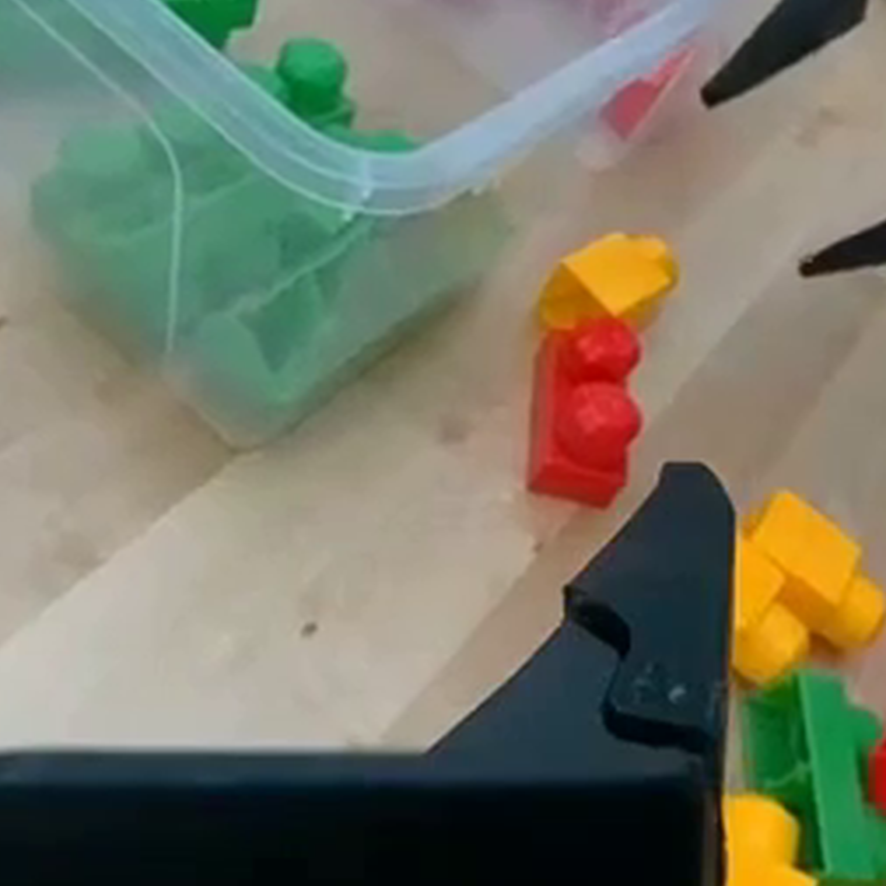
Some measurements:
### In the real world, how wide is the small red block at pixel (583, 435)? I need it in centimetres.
Probably around 3.9 cm.

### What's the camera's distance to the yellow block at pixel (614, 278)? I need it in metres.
About 0.441 m.

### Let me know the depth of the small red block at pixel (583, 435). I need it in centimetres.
It's 39.2 cm away.

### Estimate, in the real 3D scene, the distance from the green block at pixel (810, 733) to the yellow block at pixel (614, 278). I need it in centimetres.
Estimated: 18.2 cm.

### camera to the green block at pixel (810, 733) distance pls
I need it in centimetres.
Roughly 34.9 cm from the viewpoint.

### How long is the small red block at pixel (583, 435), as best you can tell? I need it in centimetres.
Around 6.5 cm, longest side.

